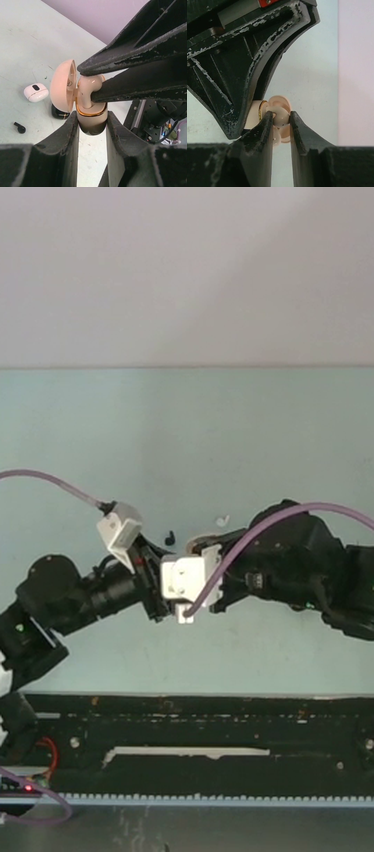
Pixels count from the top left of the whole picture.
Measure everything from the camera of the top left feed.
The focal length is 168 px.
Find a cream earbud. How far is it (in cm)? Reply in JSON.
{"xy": [89, 90], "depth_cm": 10.8}
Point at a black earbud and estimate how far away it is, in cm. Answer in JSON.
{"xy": [19, 127], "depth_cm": 33.6}
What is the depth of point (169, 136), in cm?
51.5
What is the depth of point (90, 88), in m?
0.108
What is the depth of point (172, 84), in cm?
9.2
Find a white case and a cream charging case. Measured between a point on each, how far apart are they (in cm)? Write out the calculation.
White case: at (35, 92), depth ≈ 38.8 cm
Cream charging case: at (91, 123), depth ≈ 11.3 cm
Difference in the image plane ≈ 13.9 cm
Depth difference = 38.8 − 11.3 = 27.5 cm
Total distance = √(difference in the image plane² + depth difference²) = √(13.9² + 27.5²) = 30.8 cm
